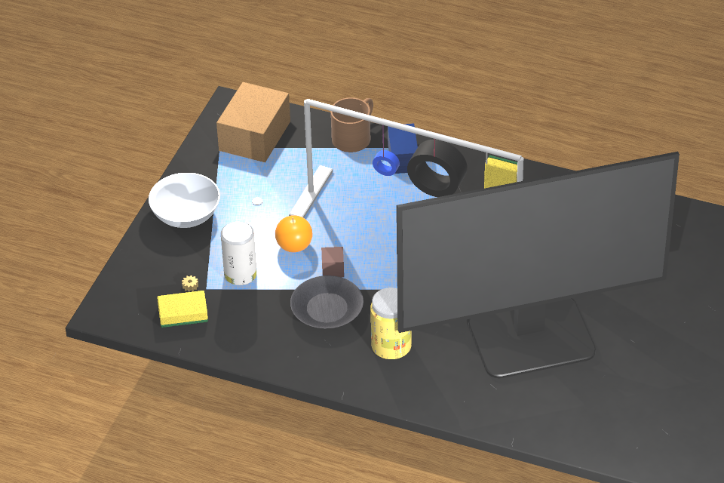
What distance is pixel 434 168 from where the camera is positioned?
15.962 ft

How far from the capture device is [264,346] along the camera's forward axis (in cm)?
451.5

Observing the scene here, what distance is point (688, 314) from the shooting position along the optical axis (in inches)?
179.34

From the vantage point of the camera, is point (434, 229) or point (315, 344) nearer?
point (434, 229)

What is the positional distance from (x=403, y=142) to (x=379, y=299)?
1.752ft

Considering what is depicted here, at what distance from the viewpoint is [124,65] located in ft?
20.05

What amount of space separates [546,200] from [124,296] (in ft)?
2.99

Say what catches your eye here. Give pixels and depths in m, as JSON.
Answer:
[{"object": "can", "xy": [238, 253], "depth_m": 4.564}, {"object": "sponge", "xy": [182, 309], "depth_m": 4.550}]

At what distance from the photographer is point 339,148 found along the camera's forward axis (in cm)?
490.8

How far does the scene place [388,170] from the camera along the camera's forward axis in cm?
468.2

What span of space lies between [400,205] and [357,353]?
1.439 ft

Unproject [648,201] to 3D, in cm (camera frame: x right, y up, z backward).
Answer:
(53.5, 7.4, -432.3)

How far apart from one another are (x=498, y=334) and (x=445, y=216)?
15.42 inches

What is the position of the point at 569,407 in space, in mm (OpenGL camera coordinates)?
(394, -314, -4390)

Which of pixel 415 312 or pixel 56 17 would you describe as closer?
pixel 415 312

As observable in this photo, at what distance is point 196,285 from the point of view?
4622 millimetres

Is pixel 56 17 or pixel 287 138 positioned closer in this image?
pixel 287 138

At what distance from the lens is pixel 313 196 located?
15.730 feet
